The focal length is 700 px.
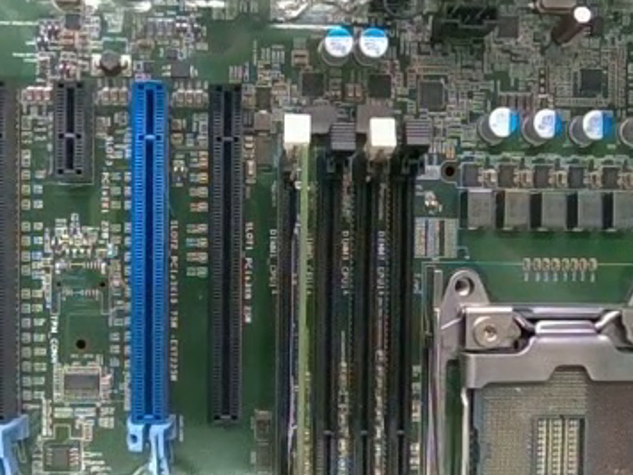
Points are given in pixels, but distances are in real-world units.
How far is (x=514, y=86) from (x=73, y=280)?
135mm

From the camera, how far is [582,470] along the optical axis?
20.0 cm

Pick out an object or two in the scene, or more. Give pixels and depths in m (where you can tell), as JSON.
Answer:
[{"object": "empty socket", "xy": [564, 438], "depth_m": 0.200}, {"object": "ram", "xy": [304, 394]}]

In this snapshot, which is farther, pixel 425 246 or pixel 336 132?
pixel 425 246

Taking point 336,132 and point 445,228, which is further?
point 445,228

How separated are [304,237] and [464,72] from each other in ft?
0.217

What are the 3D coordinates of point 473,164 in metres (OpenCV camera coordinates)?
(0.044, -0.020, 0.203)

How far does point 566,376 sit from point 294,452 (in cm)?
8.0

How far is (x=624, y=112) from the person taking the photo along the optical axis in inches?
8.25

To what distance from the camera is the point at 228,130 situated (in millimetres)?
191

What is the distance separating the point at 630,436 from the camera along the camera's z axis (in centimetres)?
20.2

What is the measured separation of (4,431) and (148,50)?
0.357ft

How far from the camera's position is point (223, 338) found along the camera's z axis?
0.189m

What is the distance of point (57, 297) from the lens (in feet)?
0.614

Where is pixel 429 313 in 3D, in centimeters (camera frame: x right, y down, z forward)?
(3.2, 2.2, 19.9)

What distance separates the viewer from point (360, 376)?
7.65 inches

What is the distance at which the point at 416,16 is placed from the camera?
204 mm

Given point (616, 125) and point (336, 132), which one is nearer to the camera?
point (336, 132)
